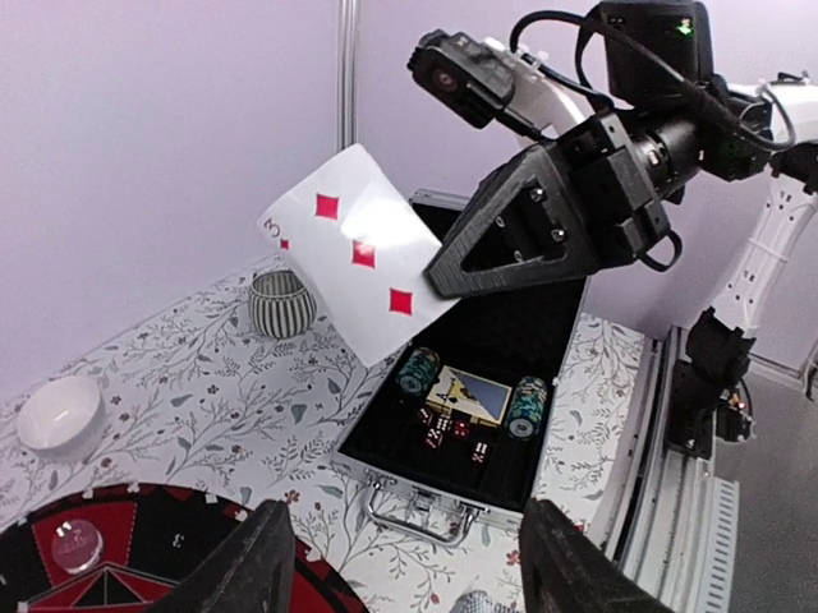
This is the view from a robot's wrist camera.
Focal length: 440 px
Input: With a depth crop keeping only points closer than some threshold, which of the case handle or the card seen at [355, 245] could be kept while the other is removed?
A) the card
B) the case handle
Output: A
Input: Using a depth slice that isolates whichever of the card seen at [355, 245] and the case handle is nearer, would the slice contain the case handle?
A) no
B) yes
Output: A
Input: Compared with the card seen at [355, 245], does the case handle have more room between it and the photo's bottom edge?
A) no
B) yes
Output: A
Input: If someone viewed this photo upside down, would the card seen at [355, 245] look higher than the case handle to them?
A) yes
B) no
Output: B
